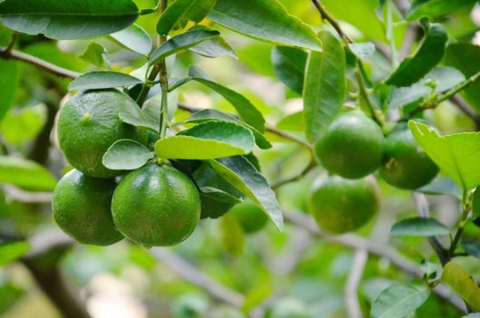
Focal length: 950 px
Determine the physical width of the unripe citrus fruit near (156,206). (in cm) about 4.9 centimeters
Find the true width of the green leaf near (323,85). (in cm) about 2.6 centimeters
open gripper how much for the green lime near (92,130)? (in cm) about 4.7 centimeters
Before I do anything, I need to know how wide the fruit stem near (368,100) is. (in cm) about 0.4 centimeters
